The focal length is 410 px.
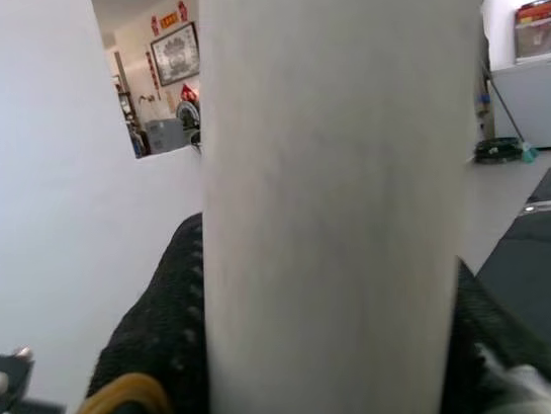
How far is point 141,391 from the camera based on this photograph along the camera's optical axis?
55mm

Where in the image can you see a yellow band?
(127,395)

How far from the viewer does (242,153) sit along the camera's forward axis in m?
0.055

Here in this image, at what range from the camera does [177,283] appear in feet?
0.204

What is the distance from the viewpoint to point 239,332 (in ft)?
0.183

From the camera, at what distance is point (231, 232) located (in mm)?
56

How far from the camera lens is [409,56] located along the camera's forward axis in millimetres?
60

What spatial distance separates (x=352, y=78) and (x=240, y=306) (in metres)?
0.035

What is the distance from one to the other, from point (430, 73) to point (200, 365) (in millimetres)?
55

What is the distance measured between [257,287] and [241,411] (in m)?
0.018

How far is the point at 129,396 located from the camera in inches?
2.19

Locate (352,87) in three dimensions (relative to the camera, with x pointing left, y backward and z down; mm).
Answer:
(-11, -57, -17)

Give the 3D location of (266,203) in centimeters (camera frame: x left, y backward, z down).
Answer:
(0.1, -5.5, 0.0)

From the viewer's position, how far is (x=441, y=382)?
0.062 m
